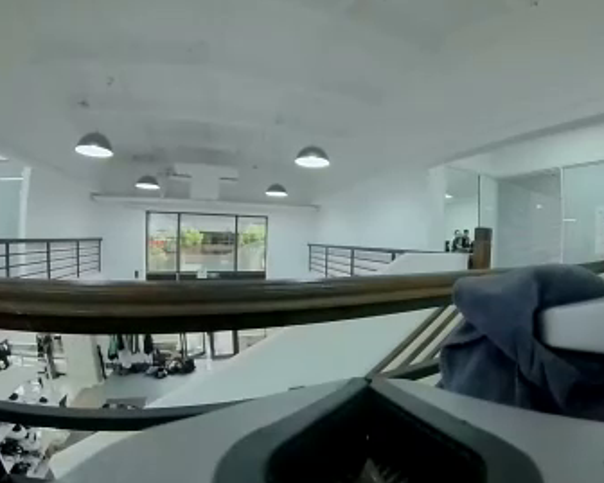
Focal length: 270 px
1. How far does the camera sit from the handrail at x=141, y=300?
I'd say 0.39 metres.
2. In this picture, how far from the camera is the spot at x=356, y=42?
About 2.89 metres from the camera.
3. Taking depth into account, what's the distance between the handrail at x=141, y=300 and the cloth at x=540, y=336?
roughly 0.46 metres
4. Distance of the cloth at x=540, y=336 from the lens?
0.11 metres, roughly.
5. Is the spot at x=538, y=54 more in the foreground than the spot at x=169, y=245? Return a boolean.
true
